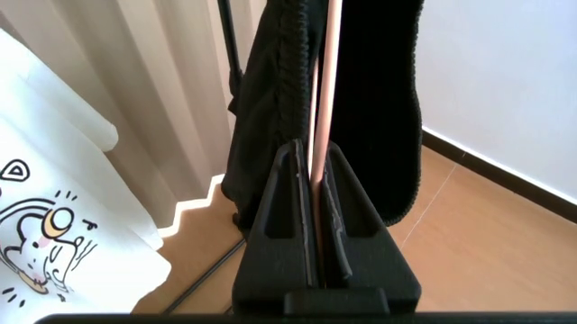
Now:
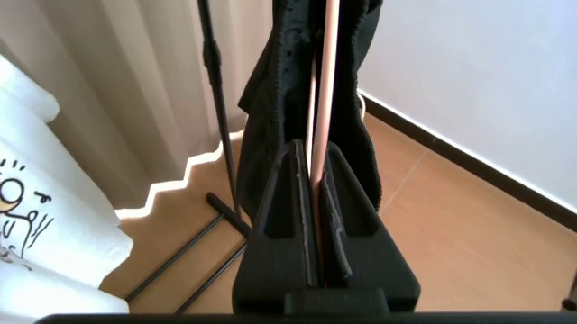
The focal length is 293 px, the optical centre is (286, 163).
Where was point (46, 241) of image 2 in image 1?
[88, 263]
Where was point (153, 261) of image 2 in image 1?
[183, 281]
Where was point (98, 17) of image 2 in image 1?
[135, 51]
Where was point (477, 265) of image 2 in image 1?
[519, 288]
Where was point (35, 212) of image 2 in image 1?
[81, 238]
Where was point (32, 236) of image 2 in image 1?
[77, 259]
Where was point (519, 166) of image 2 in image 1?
[560, 180]
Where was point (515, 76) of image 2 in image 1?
[550, 87]
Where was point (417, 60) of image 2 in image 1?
[443, 75]
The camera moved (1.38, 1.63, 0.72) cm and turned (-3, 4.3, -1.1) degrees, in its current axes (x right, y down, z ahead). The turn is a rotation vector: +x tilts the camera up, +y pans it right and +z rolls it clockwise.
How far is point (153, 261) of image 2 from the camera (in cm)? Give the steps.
Match in image 1: (183, 281)
Lens distortion: small
With the camera's turn undone = (183, 281) rotated by (3, -4.3, 1.1) degrees = (158, 265)
Parallax in x = 158 - 153 = 5 px, too small to triangulate
Depth ≈ 110.1 cm
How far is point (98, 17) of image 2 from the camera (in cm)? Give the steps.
Match in image 1: (135, 51)
Lens distortion: small
With the camera's turn undone = (135, 51) rotated by (3, -4.3, 1.1) degrees = (105, 24)
Parallax in x = 105 - 98 = 7 px, too small to triangulate
Depth ≈ 73.0 cm
